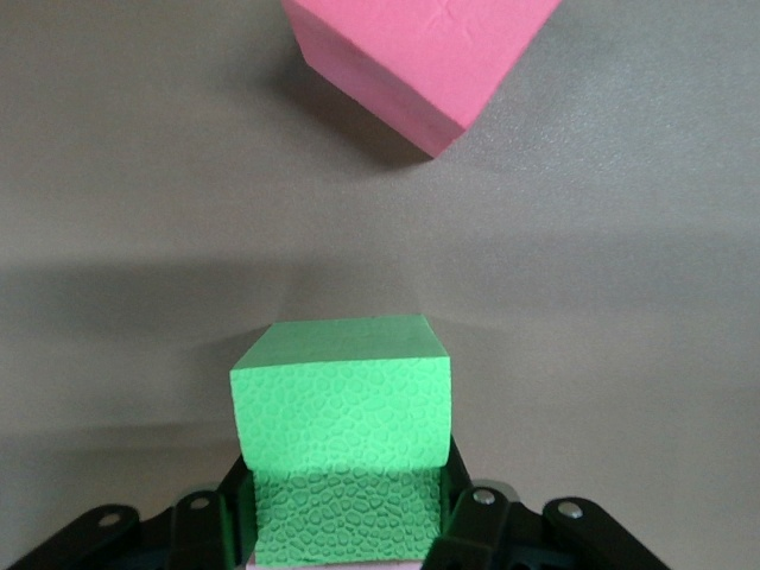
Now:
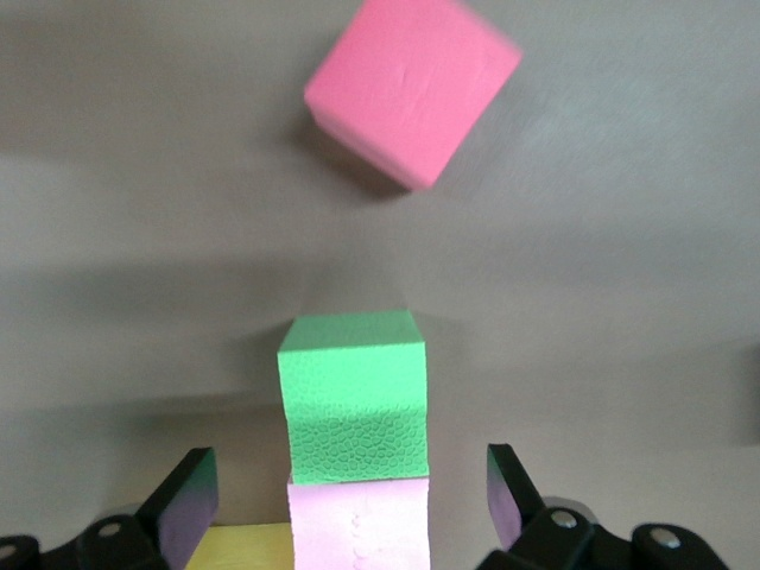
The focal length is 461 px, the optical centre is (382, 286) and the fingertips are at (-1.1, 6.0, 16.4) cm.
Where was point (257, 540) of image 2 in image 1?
out of view
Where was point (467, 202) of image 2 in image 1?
[505, 175]
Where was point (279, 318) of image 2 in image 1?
[250, 324]
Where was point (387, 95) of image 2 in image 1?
out of view
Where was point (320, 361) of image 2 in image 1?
[293, 382]
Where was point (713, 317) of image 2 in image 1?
out of view
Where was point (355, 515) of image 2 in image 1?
out of view
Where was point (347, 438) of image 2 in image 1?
[334, 498]
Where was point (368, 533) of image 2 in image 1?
out of view
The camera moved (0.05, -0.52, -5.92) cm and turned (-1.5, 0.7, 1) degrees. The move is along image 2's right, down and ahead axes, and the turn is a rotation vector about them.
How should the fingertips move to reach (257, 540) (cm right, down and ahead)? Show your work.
In image 1: out of view, so can't triangulate
Estimated depth ≈ 25.1 cm
Right of the camera ≈ -6.9 cm
Down from the camera ≈ 14.0 cm
Offset = (right, down, depth) − fingertips = (-6.9, 14.0, 25.1) − (-1.1, 6.0, 16.4) = (-5.8, 8.0, 8.7) cm
Between the fingers? no
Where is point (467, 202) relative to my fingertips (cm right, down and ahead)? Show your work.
In image 1: (505, 175)
Lens distortion: small
Without the rotation = (505, 175) rotated by (1.5, -0.7, -1) degrees = (498, 160)
Shift in y = 160 − 202 = -42 px
Pixels from centre = 160 − 286 = -126 px
Depth = (focal length × move down − pixels from centre × move ahead) / shift = (461 × (-0.52) − (-126) × (-5.92)) / (-42) = (-239.72 − 745.92) / (-42) = -985.64 / (-42) = 23.5 cm
Right of the camera = (x − centre x) × depth / focal length = (467 − 382) × 23.5 / 461 = 4.3 cm
Down from the camera = (y − centre y) × depth / focal length = (202 − 286) × 23.5 / 461 = -4.3 cm
Offset = (right, down, depth) − fingertips = (4.3, -4.3, 23.5) − (-1.1, 6.0, 16.4) = (5.4, -10.3, 7.1) cm
Between the fingers? no
